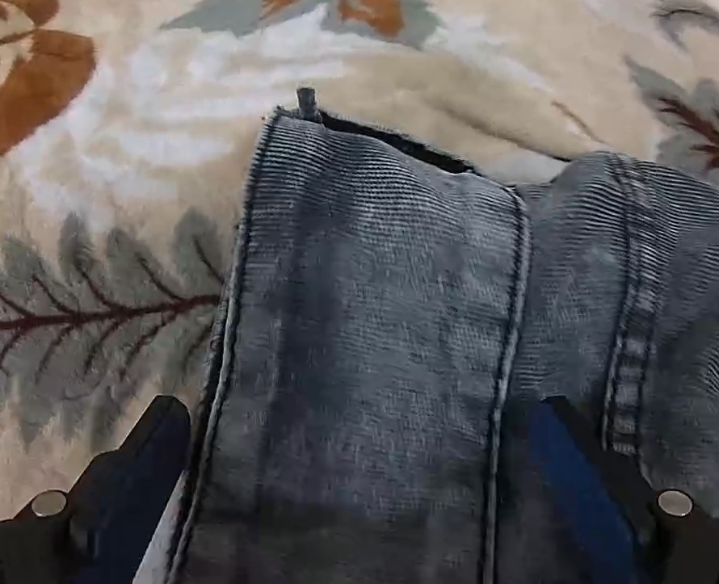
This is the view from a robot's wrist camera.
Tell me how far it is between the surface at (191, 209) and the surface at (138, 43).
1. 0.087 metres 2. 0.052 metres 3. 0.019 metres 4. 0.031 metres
1. 0.087 metres
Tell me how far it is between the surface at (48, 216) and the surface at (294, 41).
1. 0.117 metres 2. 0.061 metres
1. 0.117 metres
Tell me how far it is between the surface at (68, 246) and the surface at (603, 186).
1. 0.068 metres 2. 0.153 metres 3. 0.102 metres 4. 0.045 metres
2. 0.153 metres
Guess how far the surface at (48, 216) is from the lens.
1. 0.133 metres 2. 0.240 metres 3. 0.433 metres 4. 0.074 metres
1. 0.133 metres
